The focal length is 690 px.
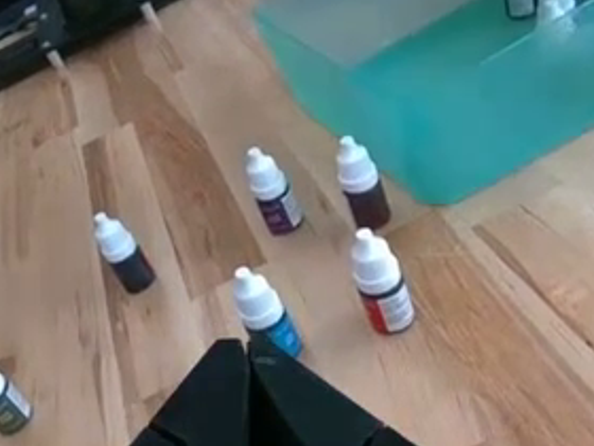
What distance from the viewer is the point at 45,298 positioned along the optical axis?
1.267 feet

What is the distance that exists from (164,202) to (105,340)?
0.365 feet

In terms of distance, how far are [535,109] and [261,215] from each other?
144 millimetres

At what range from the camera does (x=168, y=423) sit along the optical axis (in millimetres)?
73

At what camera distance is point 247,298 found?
0.906 ft

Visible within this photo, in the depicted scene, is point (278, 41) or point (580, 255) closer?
point (580, 255)

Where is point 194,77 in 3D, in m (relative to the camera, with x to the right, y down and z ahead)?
(-0.085, -0.117, 0.554)

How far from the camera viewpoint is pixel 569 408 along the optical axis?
245 mm

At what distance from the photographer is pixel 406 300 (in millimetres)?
284

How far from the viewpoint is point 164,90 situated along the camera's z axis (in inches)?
21.96

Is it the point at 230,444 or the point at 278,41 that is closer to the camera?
the point at 230,444

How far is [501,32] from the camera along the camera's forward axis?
0.450 meters

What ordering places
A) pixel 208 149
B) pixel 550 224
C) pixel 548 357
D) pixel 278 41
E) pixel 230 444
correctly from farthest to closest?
1. pixel 208 149
2. pixel 278 41
3. pixel 550 224
4. pixel 548 357
5. pixel 230 444

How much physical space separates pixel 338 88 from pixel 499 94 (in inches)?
3.14

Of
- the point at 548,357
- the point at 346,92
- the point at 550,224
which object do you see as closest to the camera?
the point at 548,357

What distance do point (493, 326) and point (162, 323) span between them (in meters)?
0.155

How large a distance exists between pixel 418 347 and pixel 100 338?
0.527ft

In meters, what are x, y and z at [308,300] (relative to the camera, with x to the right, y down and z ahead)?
(0.004, 0.036, 0.322)

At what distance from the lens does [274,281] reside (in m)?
0.339

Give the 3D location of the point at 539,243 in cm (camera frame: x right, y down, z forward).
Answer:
(9.9, 0.9, 30.6)

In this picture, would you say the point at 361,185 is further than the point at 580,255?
Yes

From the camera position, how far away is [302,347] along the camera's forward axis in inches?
11.84

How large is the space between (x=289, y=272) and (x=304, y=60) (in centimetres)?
12.6
